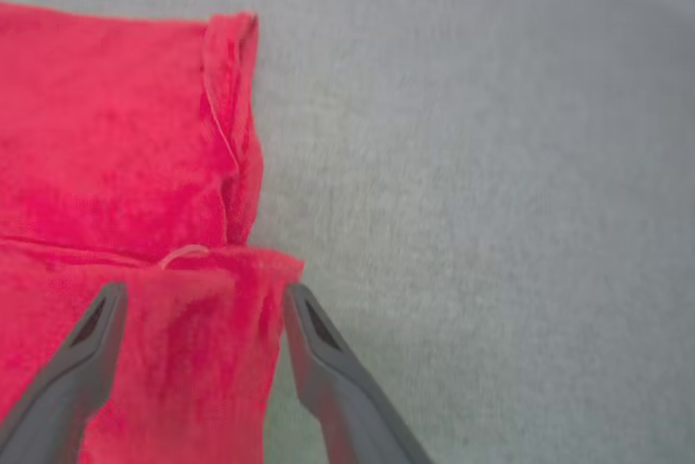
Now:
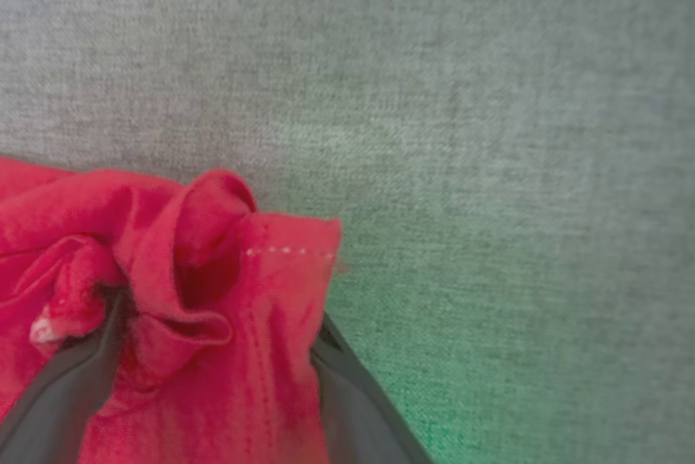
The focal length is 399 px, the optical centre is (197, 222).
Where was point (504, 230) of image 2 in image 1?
[354, 252]
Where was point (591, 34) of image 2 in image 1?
[389, 176]
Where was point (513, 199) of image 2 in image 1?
[358, 239]
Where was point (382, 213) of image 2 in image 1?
[299, 239]
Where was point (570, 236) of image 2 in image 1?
[384, 258]
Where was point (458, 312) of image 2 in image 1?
[335, 290]
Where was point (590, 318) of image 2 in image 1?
[396, 298]
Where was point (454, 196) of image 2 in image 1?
[332, 235]
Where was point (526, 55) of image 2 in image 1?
[362, 180]
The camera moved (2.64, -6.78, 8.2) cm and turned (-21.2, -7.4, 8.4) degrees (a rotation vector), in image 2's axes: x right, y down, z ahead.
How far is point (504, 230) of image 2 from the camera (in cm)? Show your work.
Match in image 1: (354, 252)
Lens distortion: small
With the camera's turn undone = (354, 252) rotated by (21.2, 7.4, -8.4) degrees = (420, 67)
Shift in y = 67 - 230 = -163 px
Pixels from centre = 67 - 222 = -155 px
Depth = (focal length · move down - pixels from centre · move ahead) / shift = (399 · (-6.78) - (-155) · 8.2) / (-163) = (-2705.22 - (-1271)) / (-163) = -1434.22 / (-163) = 8.8 cm
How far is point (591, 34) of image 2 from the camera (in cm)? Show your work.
Match in image 1: (389, 176)
Lens distortion: too large to triangulate
Depth by eye ≈ 8.4 cm
